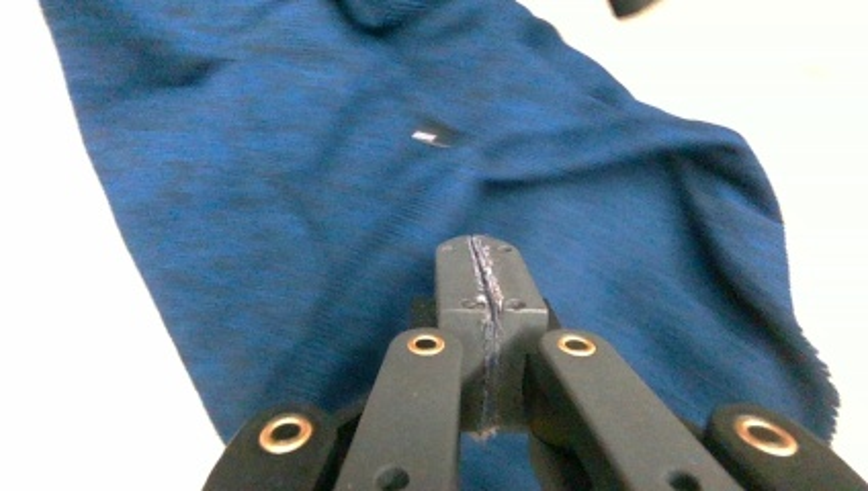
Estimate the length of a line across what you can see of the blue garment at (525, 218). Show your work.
Physical size ≈ 25.0 cm
Edges: (115, 218), (780, 218)
Apparent size = 780 − 115 = 665 px
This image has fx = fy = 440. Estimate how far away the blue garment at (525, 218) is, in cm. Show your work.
Depth = focal length × physical size ÷ apparent size = 440 × 25.0 ÷ 665 = 16.5 cm
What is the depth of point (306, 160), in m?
0.170
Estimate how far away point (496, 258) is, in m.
0.110
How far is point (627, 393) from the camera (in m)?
0.063
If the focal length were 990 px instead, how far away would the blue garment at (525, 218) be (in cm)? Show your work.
Depth = focal length × physical size ÷ apparent size = 990 × 25.0 ÷ 665 = 37.2 cm
